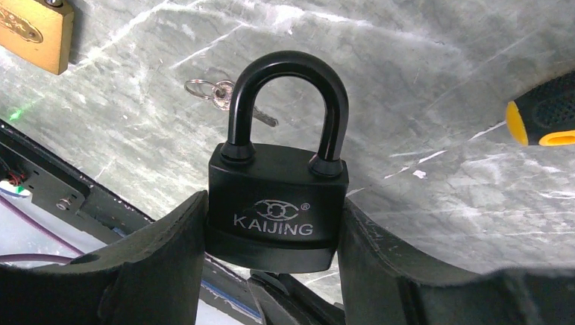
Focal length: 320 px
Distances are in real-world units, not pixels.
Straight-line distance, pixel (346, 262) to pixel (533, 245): 7 inches.
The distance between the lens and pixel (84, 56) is 8 inches.
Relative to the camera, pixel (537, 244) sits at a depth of 8 inches.
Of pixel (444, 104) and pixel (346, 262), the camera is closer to pixel (346, 262).
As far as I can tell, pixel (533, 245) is 8 inches from the camera.
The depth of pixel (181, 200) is 12 inches.
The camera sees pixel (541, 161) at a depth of 7 inches.
